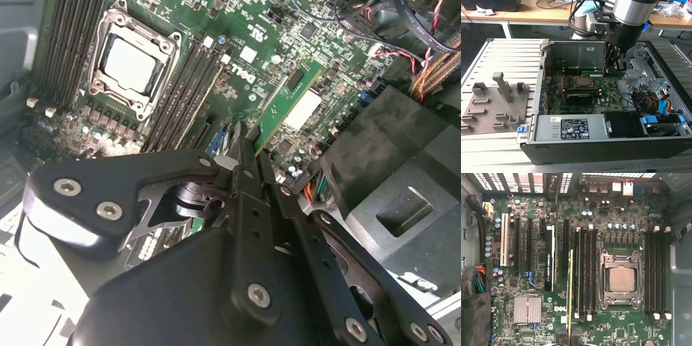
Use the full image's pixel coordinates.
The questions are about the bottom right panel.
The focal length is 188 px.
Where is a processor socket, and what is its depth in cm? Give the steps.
Location: (622, 280)
Edges: (620, 255), (620, 304)
Size in pixels = 304 - 255 = 49 px
Physical size ≈ 8.4 cm
Distance = focal length * physical size / size in pixels = 188 * 8.4 / 49 = 32.2 cm
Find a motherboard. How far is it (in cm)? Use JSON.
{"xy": [524, 332], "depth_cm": 31.1}
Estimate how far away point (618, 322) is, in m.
0.321
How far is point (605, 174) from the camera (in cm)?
28.7
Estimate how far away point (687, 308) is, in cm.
29.1
